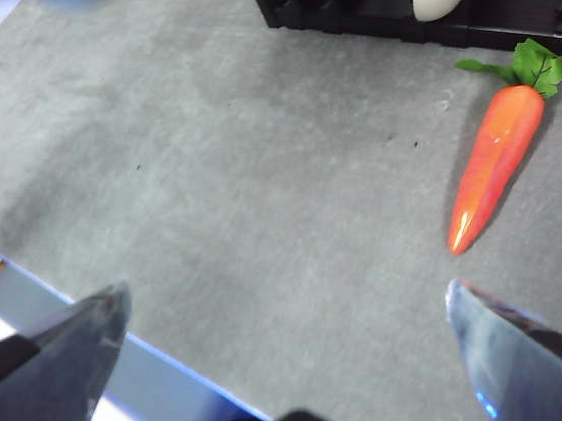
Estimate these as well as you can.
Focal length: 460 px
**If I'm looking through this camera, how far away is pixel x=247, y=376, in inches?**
roughly 14.3 in

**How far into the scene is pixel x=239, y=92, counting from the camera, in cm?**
roughly 51.5 cm

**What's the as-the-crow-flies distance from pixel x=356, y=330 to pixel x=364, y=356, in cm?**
roughly 1.9 cm

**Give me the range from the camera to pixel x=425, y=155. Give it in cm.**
roughly 39.4 cm

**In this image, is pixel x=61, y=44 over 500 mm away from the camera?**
yes

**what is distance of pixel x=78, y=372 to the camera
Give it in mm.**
roughly 104 mm

